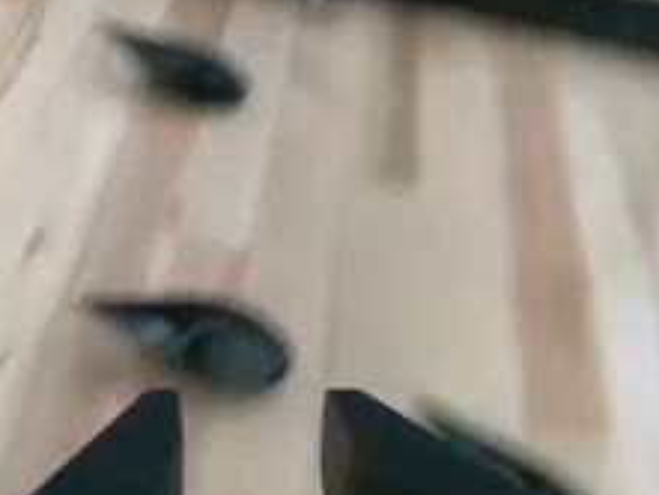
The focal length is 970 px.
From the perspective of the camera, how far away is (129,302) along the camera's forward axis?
426 millimetres

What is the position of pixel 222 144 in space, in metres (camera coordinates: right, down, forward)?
(-0.063, -0.059, 0.553)

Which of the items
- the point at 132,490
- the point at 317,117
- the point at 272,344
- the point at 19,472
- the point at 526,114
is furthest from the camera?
the point at 526,114

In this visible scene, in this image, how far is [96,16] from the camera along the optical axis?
624 mm

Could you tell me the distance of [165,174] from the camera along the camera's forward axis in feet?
1.72

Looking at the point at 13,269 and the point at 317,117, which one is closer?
the point at 13,269

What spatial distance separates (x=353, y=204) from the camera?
54.1cm

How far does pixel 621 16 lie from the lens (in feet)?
2.42

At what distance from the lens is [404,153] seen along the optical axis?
0.59 meters

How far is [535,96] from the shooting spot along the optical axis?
0.67 metres

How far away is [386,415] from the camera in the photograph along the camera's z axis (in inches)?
3.90

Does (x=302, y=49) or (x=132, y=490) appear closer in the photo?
(x=132, y=490)

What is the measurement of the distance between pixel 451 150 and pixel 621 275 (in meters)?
0.12

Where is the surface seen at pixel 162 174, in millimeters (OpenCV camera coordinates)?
(-92, -40, 523)

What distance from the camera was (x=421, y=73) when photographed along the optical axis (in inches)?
25.92

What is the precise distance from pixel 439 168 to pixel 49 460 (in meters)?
0.30

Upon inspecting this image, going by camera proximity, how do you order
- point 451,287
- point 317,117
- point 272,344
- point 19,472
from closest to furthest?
point 19,472
point 272,344
point 451,287
point 317,117

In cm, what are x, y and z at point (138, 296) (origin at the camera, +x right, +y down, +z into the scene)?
(-9.1, 2.4, 45.3)

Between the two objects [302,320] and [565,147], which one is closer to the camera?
[302,320]

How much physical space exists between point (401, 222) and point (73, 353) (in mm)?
203

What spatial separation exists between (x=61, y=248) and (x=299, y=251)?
122 millimetres

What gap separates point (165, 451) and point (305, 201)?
449mm

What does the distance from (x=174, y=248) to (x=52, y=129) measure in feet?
0.37
